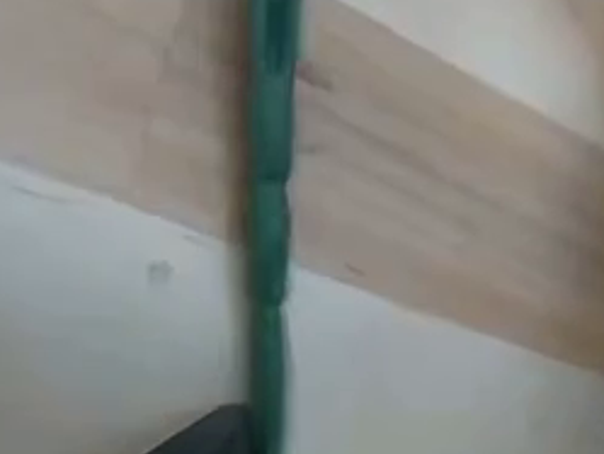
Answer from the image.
Query: I'm wondering how far the surface at (168, 125) is from the green stem at (270, 280).
Result: Approx. 1.0 inches.
Query: How far into the scene is the green stem at (270, 280), counting from the camera?
Result: Approx. 4.6 inches.
Query: is the surface at (151, 416) more distant from the lens than the surface at (379, 132)
Return a boolean.
Result: False
Query: Does the gap between the lens and the surface at (488, 438) exceed 10 inches? Return a boolean.
Result: False
